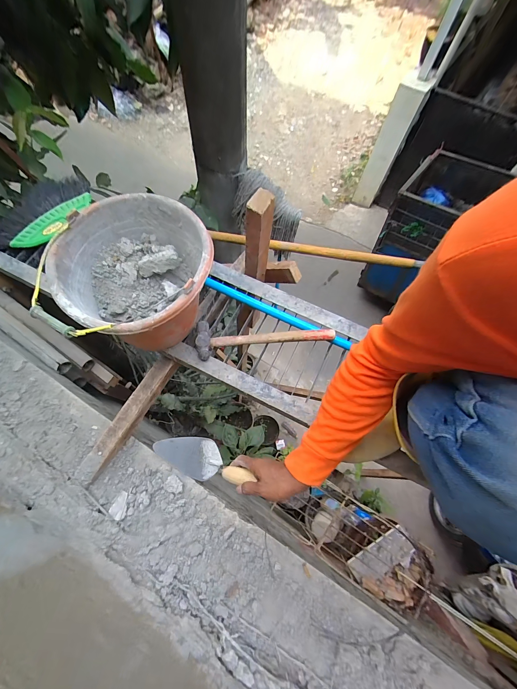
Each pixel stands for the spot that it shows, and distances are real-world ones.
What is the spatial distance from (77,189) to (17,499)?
778mm

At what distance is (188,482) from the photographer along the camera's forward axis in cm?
57.9

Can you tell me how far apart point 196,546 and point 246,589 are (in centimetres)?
12.4

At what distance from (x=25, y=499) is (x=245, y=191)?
1.37 m

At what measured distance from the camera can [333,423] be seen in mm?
435

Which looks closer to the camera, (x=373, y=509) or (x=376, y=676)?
(x=376, y=676)

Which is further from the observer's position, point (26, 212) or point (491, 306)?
point (26, 212)

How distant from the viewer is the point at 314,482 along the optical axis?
444mm

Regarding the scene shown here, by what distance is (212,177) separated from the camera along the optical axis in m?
1.38

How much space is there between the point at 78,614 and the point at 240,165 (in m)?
1.59

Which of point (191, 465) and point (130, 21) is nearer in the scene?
point (191, 465)

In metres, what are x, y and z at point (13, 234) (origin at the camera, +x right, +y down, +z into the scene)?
(-0.609, -0.264, 0.657)

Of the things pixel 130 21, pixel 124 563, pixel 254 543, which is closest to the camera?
pixel 124 563

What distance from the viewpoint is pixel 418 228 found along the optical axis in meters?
2.41

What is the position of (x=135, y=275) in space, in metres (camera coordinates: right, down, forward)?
(-0.254, -0.133, 0.554)

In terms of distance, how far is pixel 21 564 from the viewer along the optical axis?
0.974 ft

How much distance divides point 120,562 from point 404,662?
0.56 meters

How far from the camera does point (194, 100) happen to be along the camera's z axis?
1107mm

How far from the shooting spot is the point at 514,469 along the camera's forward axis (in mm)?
176

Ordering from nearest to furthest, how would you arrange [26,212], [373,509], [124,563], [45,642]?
1. [45,642]
2. [124,563]
3. [26,212]
4. [373,509]

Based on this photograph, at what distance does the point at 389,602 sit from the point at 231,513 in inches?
36.78

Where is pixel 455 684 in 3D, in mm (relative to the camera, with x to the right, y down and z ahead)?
(365, 642, 478)

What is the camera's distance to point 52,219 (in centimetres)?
70.1
